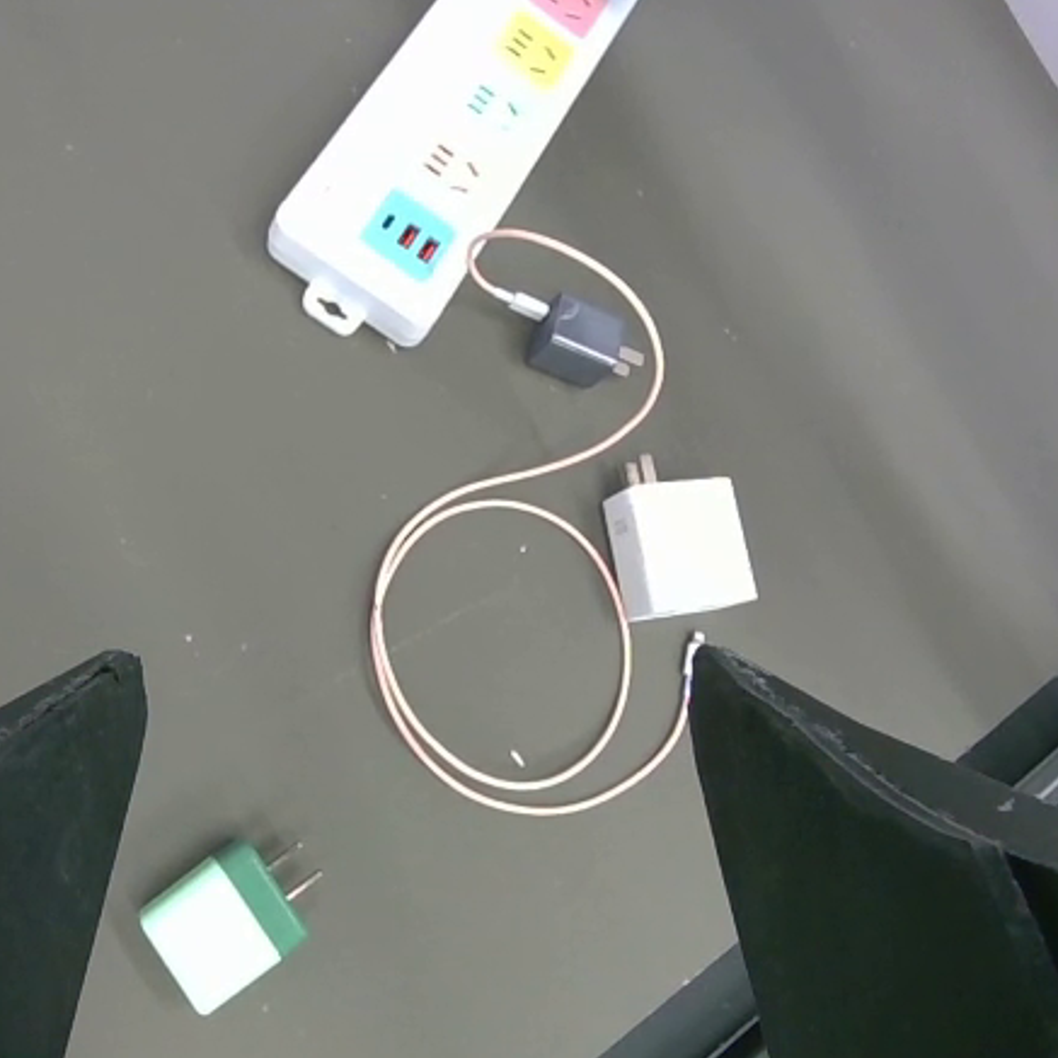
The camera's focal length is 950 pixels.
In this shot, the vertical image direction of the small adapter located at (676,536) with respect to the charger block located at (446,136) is down.
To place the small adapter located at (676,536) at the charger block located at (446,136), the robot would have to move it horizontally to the left in the image.
